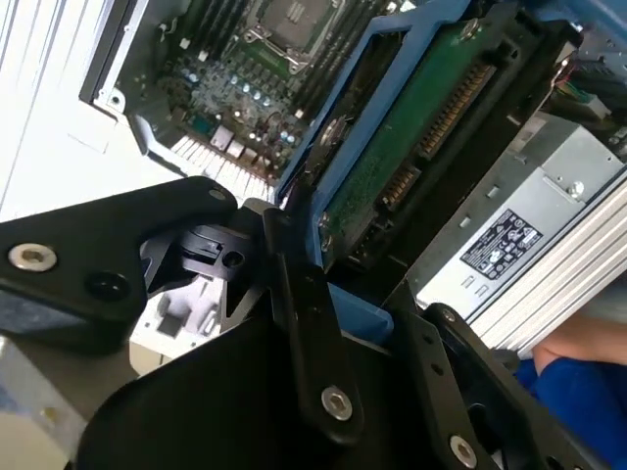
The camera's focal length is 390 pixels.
Q1. So how far away from us is the spot at x=568, y=172 in this picture? In millimeters, please. Return JSON.
A1. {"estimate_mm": 336}

Q2. So how far away from us is the spot at x=560, y=440 in this picture? In millimeters, please. Return JSON.
A2. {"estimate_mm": 90}

Q3. So how far away from us is the spot at x=361, y=77 in this picture? In millimeters, please. Return JSON.
A3. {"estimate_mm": 173}

Q4. So how far away from us is the spot at x=466, y=246 in this picture? In millimeters, please. Return JSON.
A4. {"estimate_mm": 367}

Q5. So how far away from us is the spot at x=625, y=278 in this picture? In millimeters, please. Return JSON.
A5. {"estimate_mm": 964}

